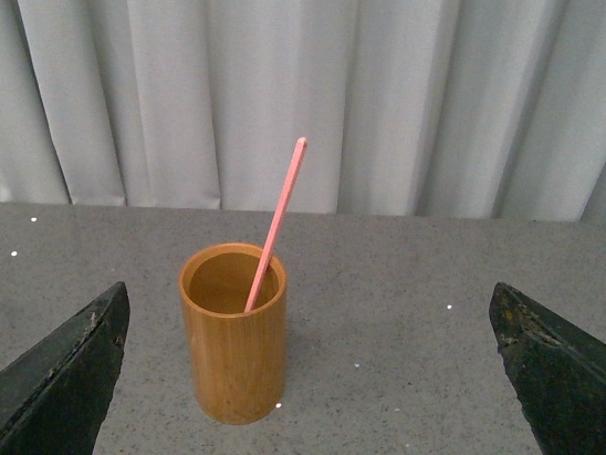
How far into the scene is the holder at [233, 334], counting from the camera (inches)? about 12.1 in
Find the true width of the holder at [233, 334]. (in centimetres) about 7.4 cm
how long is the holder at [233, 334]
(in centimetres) about 14.8 cm
